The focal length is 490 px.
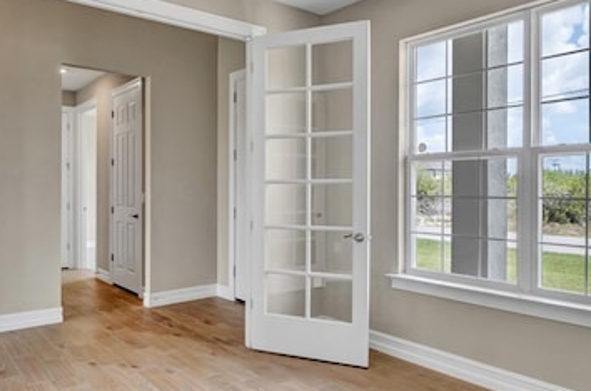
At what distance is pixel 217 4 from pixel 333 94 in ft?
3.45

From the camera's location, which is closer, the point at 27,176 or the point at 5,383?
the point at 5,383

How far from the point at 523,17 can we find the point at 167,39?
338 cm

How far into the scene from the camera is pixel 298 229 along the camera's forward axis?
3.46m

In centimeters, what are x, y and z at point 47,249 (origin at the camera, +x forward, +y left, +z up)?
(420, 216, -47)

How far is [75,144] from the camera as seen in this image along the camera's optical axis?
6.97m

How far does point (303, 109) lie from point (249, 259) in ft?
3.77

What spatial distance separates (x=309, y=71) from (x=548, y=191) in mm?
1701

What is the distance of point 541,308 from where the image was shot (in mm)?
2706

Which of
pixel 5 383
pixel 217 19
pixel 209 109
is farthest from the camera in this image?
pixel 209 109

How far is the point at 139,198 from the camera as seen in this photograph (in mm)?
5138

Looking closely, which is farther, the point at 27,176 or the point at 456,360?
the point at 27,176

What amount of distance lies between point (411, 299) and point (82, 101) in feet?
18.0

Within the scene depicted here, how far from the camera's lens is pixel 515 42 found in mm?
2965

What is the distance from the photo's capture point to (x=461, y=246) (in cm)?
321

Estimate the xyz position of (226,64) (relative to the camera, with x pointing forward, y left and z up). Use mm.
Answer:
(5170, 738, 1386)

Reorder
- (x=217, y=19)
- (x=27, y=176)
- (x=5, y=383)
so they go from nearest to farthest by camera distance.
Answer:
(x=5, y=383)
(x=217, y=19)
(x=27, y=176)

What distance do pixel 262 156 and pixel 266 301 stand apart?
1.05 meters

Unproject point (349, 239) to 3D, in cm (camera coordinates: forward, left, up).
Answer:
(330, -36, -30)

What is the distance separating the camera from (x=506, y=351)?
2878 mm

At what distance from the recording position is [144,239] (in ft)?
16.4

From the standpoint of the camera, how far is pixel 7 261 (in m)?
4.00

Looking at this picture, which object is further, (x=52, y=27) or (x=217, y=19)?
(x=52, y=27)
